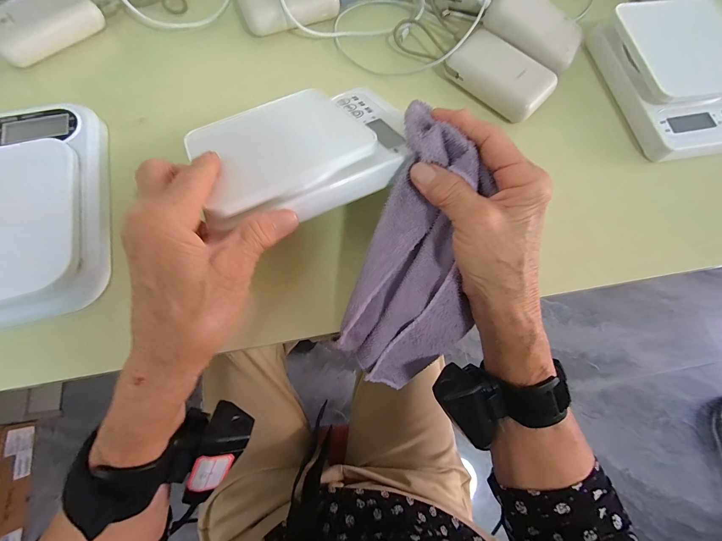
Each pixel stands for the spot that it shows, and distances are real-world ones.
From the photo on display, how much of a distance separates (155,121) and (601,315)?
1.249 metres

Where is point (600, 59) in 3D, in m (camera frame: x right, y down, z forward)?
(0.264, -0.233, 0.343)

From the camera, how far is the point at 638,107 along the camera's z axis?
1.019 ft

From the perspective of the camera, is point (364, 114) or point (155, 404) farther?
point (364, 114)

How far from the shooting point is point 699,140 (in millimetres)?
300

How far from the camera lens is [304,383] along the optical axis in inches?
38.64

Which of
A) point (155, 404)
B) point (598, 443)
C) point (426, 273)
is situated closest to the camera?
point (155, 404)

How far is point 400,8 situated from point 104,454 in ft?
1.621

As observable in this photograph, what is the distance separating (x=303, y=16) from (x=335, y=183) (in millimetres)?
238

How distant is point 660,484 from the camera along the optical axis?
0.881 meters

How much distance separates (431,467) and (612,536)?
21.5 centimetres

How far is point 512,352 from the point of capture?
220 millimetres

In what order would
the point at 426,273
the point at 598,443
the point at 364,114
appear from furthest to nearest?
the point at 598,443 > the point at 364,114 > the point at 426,273

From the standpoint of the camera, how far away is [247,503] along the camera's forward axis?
0.392m

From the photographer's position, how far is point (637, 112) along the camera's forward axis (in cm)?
31.0

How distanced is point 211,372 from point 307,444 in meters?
0.199

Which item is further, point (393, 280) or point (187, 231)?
point (393, 280)

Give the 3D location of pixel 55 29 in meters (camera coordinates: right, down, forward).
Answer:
(-0.312, -0.246, 0.318)

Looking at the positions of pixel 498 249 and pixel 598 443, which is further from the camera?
pixel 598 443

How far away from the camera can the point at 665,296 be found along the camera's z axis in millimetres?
1005

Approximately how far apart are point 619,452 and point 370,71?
116.9 centimetres

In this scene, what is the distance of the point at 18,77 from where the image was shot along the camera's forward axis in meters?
0.320

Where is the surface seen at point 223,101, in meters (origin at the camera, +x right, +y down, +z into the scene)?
(-0.149, -0.183, 0.338)
